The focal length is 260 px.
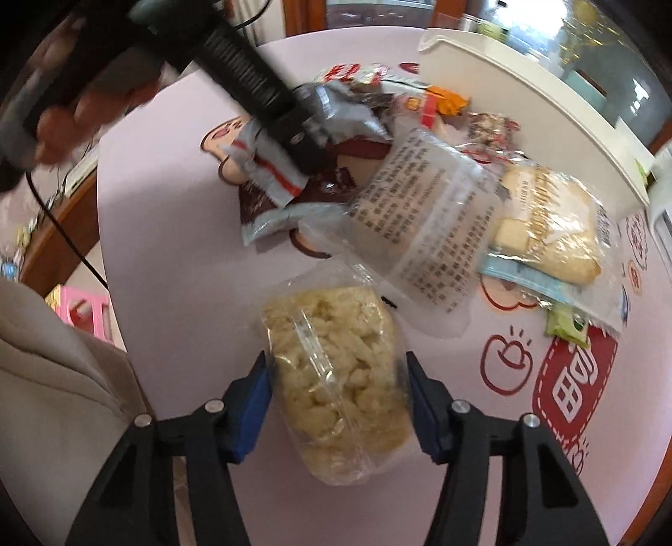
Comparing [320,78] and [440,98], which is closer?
[440,98]

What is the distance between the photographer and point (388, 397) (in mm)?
95

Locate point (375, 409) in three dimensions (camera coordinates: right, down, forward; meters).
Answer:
(0.015, 0.048, 0.094)

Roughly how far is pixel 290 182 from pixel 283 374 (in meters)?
0.107

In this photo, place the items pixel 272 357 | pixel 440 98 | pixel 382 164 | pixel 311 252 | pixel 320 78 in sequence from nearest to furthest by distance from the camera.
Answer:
pixel 272 357
pixel 382 164
pixel 311 252
pixel 440 98
pixel 320 78

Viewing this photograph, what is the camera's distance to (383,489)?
0.112 meters

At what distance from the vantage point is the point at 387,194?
0.122 m

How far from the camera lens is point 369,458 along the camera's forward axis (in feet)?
0.300

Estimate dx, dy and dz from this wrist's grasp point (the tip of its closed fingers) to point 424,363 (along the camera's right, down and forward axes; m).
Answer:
(0.049, 0.006, 0.008)

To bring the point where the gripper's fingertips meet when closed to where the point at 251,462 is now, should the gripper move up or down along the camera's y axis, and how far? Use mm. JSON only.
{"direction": "down", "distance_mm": 64}

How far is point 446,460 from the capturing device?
0.060 m

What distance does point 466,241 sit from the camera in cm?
11.6

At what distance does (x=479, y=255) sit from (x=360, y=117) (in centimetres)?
11.2

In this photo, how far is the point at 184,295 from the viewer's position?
150 mm

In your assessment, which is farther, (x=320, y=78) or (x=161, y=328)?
(x=320, y=78)

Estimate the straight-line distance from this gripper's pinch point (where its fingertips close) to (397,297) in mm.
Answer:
45

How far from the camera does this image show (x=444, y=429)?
67mm

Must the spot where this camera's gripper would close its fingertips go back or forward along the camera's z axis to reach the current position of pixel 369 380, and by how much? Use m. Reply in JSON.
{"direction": "back", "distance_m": 0.032}

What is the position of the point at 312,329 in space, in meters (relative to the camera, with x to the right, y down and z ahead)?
(-0.011, 0.017, 0.108)

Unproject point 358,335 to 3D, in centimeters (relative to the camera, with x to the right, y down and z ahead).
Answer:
(0.9, 2.0, 10.6)

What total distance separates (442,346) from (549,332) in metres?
0.089

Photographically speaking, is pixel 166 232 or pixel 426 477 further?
pixel 166 232

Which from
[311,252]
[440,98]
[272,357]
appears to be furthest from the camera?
[440,98]

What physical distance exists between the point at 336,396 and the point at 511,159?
0.793 feet

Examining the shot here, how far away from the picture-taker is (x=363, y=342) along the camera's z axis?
105 mm

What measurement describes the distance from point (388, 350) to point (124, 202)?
0.275 m
